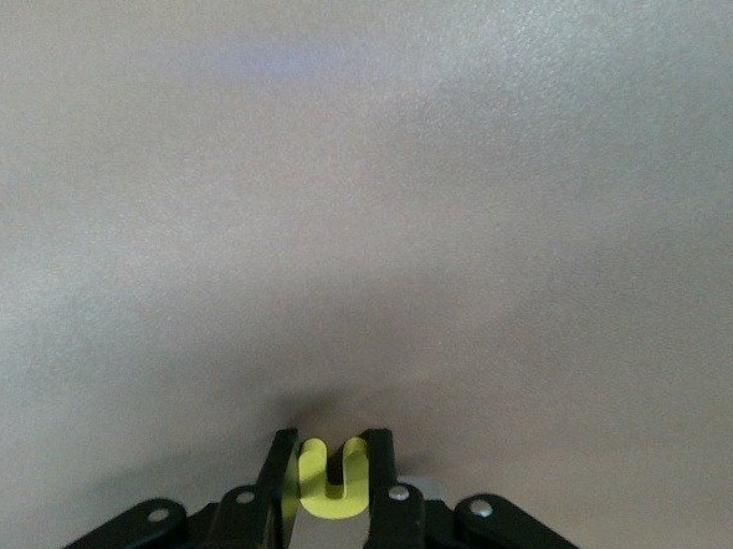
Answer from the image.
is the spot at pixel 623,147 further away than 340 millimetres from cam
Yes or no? no
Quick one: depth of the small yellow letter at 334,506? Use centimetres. approx. 14.7 centimetres
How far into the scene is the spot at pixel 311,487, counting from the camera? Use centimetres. approx. 14.6 centimetres
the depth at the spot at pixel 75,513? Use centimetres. approx. 17.4 centimetres
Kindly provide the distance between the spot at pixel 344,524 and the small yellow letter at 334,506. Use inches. approx. 1.0 inches
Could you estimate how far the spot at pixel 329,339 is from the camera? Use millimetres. approx. 156 millimetres
